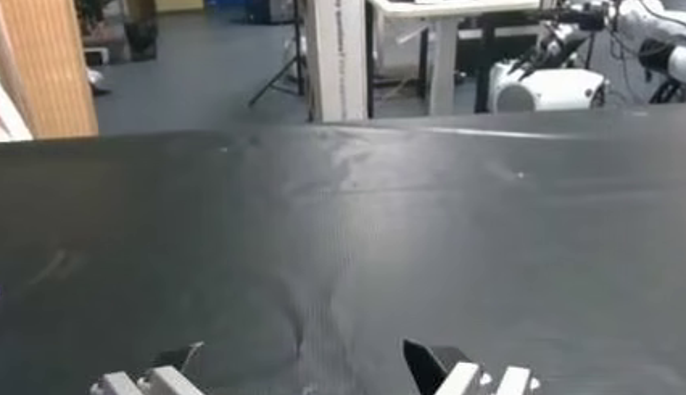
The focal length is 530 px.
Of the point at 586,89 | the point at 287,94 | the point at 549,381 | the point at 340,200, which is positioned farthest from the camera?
the point at 287,94

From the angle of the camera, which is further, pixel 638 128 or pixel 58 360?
pixel 638 128

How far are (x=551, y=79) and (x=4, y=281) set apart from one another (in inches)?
109.75

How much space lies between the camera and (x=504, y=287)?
0.343 metres

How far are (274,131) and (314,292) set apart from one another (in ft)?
0.965

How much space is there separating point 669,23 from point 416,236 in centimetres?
141.6

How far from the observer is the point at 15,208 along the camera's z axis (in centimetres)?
44.7

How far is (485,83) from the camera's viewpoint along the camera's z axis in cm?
235.3

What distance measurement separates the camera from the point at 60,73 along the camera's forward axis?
236.5 centimetres

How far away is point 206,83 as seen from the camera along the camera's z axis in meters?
3.983

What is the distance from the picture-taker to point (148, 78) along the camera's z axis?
4.208m

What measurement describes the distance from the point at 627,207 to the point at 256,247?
28.5 centimetres

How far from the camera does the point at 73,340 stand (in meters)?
0.296

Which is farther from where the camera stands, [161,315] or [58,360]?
[161,315]

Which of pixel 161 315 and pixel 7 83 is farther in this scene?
pixel 7 83

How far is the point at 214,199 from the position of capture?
45.5 cm

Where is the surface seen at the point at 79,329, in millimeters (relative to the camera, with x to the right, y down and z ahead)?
(-162, 81, 305)

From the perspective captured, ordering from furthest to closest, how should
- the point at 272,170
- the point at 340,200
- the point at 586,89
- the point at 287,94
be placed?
1. the point at 287,94
2. the point at 586,89
3. the point at 272,170
4. the point at 340,200

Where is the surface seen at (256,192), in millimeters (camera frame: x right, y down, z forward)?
(-77, -4, 466)

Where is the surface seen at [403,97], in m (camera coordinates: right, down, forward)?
(0.367, -0.624, 3.452)

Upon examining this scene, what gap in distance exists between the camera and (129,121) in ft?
10.707

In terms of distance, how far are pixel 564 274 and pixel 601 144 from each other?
235 mm

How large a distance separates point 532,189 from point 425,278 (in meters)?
0.161
